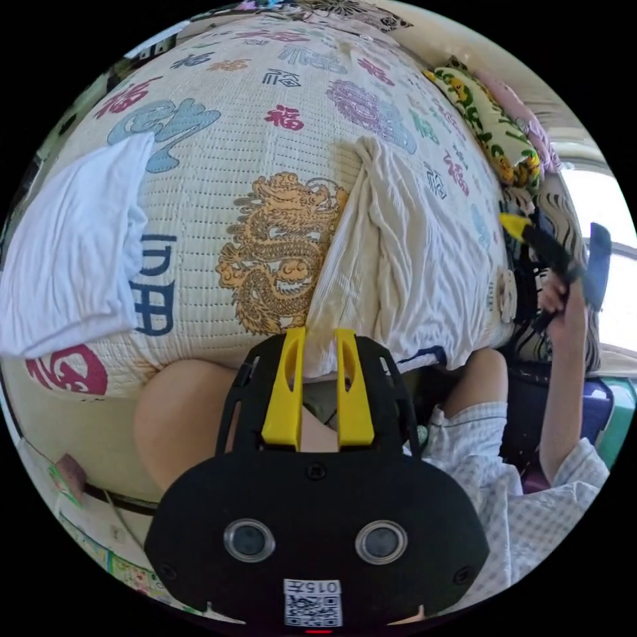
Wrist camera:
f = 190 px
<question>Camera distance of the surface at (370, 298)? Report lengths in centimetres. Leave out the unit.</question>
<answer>18.2</answer>
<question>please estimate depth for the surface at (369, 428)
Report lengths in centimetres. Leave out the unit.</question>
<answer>6.2</answer>
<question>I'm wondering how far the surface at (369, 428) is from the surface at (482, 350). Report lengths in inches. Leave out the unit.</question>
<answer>22.0</answer>
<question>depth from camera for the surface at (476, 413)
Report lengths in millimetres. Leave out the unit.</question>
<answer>289</answer>
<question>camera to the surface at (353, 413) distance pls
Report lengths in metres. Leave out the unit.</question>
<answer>0.069</answer>
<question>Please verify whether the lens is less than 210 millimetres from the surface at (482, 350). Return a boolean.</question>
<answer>false</answer>
